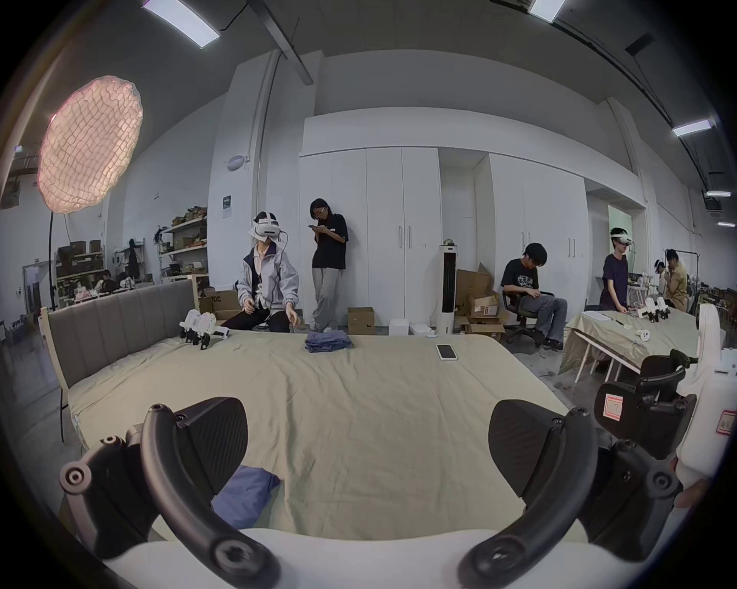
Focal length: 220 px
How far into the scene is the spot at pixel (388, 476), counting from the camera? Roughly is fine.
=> About 0.4 m.
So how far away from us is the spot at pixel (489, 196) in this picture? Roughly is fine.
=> About 2.4 m.
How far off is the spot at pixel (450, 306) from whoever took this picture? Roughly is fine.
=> About 2.3 m.
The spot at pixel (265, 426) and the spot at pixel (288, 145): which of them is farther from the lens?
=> The spot at pixel (288, 145).
